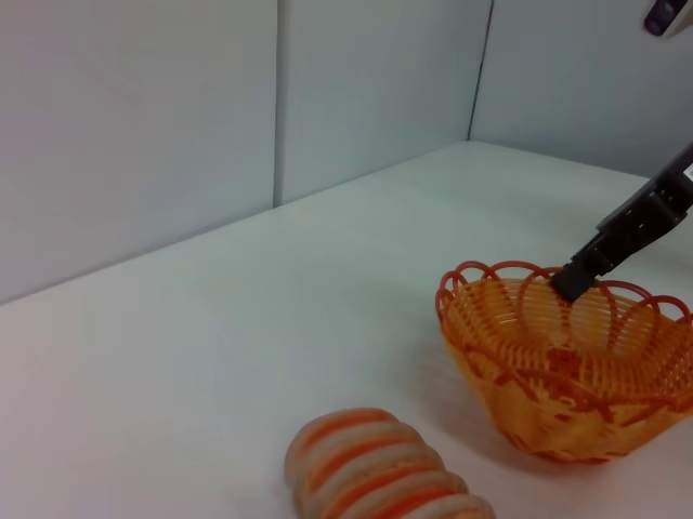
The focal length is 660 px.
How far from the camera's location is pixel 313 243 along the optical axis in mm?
524

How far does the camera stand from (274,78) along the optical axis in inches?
21.21

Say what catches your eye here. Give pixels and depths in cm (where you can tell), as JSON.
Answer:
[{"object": "basket", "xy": [563, 373]}, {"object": "grey wall", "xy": [217, 108], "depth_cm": 49.8}]

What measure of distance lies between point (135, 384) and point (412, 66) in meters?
0.50

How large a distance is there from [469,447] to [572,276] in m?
0.12

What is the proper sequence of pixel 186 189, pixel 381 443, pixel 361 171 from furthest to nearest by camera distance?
pixel 361 171
pixel 186 189
pixel 381 443

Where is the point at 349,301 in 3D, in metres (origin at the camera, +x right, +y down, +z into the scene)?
(0.007, 0.026, 0.440)

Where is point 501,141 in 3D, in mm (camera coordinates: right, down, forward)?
(217, -163, 883)

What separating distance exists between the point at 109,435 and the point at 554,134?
0.71 meters

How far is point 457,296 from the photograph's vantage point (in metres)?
0.36

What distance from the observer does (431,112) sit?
778 millimetres

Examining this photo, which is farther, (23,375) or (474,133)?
(474,133)

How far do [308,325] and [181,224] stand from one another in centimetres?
15.8

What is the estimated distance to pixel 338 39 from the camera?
59.1cm

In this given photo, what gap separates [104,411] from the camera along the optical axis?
31.8 cm

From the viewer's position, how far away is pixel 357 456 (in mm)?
250

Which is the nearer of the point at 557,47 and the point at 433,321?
the point at 433,321

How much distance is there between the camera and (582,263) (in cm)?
36.9
